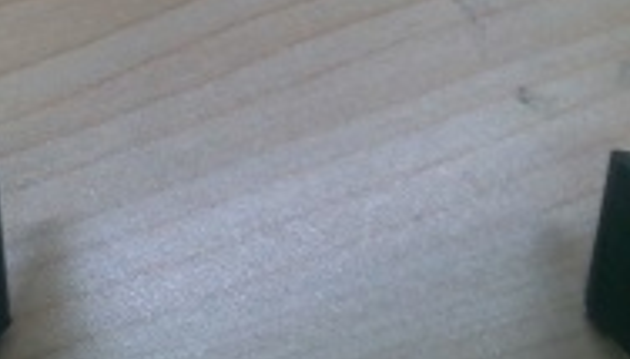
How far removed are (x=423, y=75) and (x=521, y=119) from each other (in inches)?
0.64

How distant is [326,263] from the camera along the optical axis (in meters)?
0.108

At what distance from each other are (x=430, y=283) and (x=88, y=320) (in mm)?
50

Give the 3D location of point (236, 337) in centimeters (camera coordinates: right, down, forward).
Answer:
(-1.1, 2.2, 10.4)

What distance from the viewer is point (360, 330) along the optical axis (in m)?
0.105

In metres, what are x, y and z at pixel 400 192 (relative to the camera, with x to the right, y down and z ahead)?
(0.012, 0.002, 0.112)

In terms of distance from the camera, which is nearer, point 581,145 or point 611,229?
point 611,229

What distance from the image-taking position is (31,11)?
117mm

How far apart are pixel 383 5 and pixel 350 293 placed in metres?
0.048

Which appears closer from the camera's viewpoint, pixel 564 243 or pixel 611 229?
pixel 611 229

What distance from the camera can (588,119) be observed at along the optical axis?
0.119 meters

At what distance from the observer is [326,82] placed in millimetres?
117

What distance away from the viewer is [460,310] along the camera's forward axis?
108 millimetres

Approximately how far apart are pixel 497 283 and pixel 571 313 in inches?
0.43

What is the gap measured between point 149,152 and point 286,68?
2.6 cm

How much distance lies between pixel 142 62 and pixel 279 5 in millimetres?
25

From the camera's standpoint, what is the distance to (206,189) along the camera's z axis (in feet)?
0.361

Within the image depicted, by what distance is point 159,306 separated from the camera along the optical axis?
10.4cm

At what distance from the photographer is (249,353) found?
0.103 meters

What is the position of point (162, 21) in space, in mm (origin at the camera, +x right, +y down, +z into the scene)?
(-26, -26, 118)
